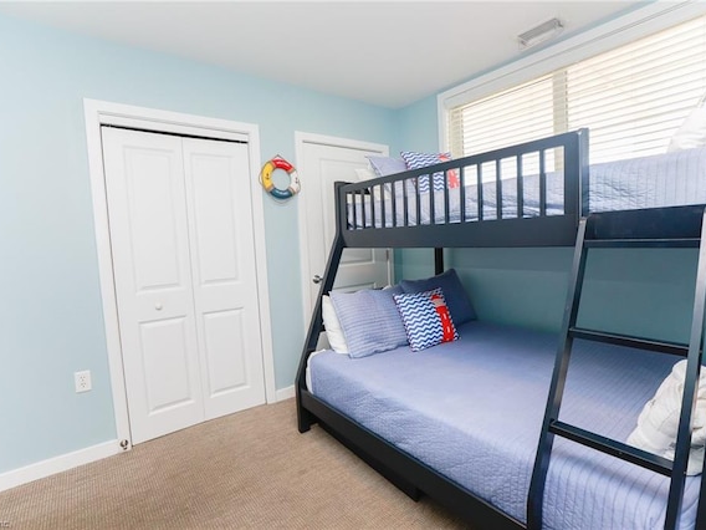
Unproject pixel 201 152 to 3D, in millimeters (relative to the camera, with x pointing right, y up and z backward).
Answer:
(-999, 746, -2569)

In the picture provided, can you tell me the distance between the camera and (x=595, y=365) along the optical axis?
74.2 inches

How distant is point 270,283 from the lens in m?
2.86

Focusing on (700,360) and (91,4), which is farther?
(91,4)

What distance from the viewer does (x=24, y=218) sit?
2011 mm

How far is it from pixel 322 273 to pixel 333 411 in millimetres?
1292

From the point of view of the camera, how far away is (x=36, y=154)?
2034 mm

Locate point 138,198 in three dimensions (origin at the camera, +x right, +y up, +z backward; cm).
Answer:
(-130, 40, -236)

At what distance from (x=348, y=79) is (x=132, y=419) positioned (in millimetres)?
2690

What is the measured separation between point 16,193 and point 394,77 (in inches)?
95.1

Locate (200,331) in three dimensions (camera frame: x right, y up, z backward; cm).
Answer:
(-102, -45, -260)

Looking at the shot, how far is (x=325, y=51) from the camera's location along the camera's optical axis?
95.0 inches

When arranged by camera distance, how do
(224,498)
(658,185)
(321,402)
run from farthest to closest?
(321,402) > (224,498) > (658,185)

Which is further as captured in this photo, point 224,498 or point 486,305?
point 486,305

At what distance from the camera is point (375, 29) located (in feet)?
7.15

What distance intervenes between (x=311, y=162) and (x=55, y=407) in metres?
2.23

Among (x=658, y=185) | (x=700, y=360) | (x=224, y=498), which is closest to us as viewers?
(x=700, y=360)

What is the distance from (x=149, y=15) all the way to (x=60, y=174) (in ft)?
3.15

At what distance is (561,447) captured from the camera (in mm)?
1206

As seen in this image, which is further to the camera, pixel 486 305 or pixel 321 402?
pixel 486 305

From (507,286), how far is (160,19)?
2.71 m

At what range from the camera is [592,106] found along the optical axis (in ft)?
7.63

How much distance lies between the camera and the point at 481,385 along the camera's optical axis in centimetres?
172
